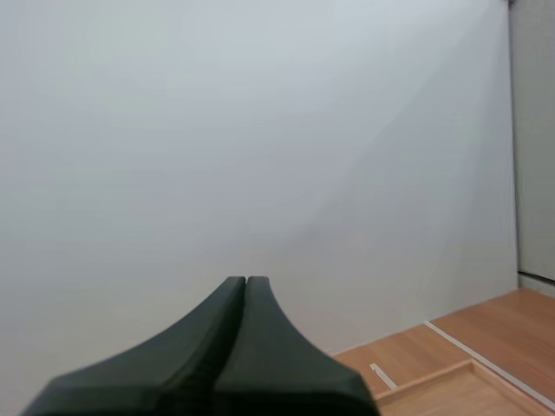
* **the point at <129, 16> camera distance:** 45.9 cm
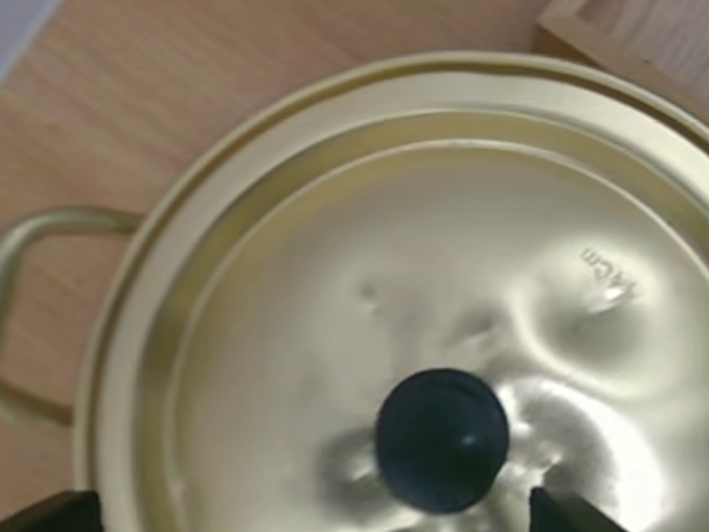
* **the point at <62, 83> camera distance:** 27.4 cm
